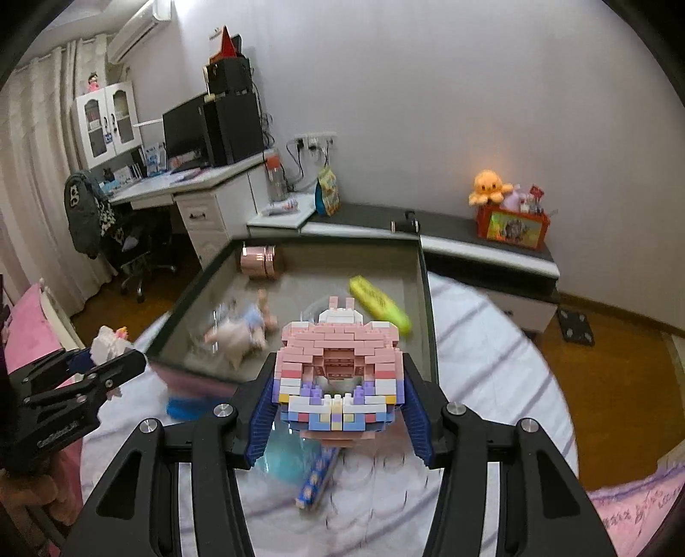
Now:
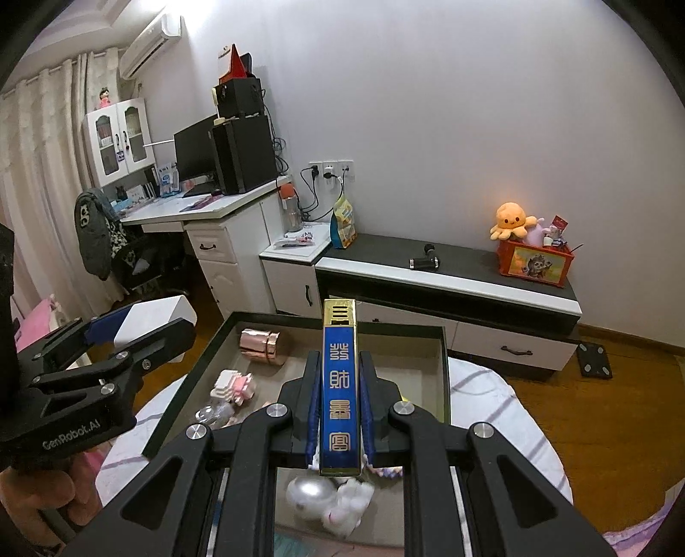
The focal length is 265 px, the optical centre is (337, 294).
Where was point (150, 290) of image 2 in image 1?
[138, 267]
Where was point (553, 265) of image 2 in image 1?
[530, 230]
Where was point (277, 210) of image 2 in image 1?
[263, 182]
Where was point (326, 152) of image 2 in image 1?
[311, 126]
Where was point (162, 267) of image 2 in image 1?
[150, 244]
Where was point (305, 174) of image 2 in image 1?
[291, 147]
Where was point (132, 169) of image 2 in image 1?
[119, 151]
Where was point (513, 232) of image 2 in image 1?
[490, 198]
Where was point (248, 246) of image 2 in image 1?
[236, 215]
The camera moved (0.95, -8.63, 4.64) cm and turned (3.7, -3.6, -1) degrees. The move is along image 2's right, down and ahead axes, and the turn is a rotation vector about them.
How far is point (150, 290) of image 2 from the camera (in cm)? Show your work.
Match in image 1: (138, 267)
Lens distortion: too large to triangulate
Depth ≈ 159.9 cm
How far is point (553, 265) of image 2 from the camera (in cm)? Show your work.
Match in image 1: (530, 230)
Lens distortion: too large to triangulate
Depth ≈ 79.4 cm
